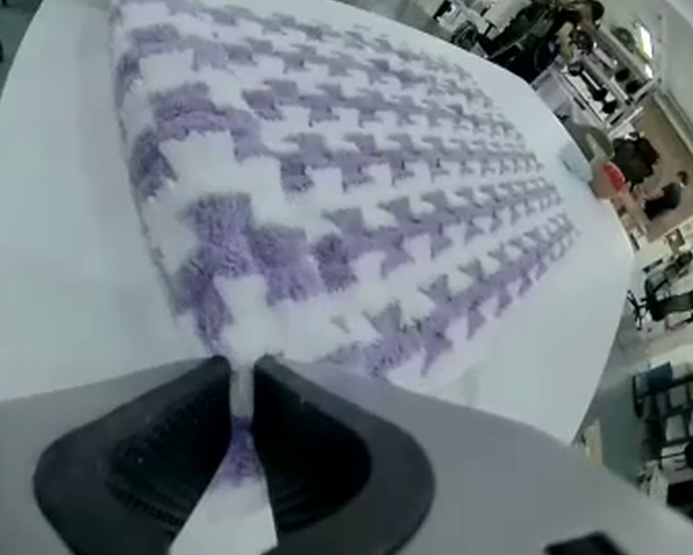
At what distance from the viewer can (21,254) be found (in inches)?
3.62

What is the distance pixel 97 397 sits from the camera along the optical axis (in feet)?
0.216

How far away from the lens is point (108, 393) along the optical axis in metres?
0.070

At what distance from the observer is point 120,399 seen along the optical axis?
6.9cm

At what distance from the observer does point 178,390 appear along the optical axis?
84 millimetres

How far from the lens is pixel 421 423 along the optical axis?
0.287 feet

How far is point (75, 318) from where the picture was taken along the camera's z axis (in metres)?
0.104
